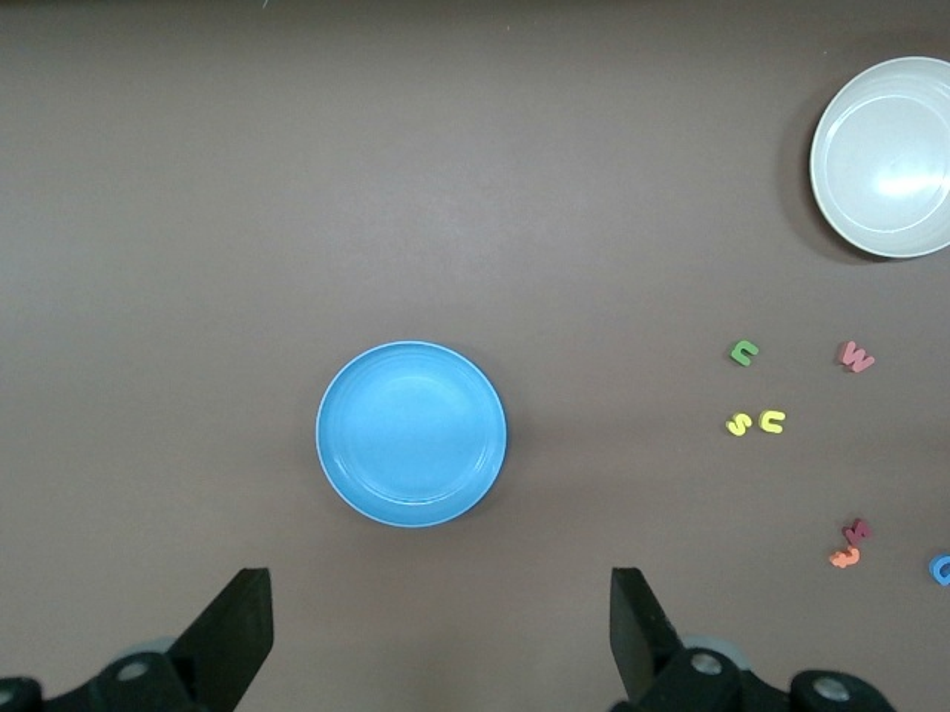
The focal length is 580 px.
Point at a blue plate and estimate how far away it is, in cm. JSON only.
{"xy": [410, 416], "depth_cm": 61.6}
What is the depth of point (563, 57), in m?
0.588
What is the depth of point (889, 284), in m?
0.613
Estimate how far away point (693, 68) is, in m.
0.590
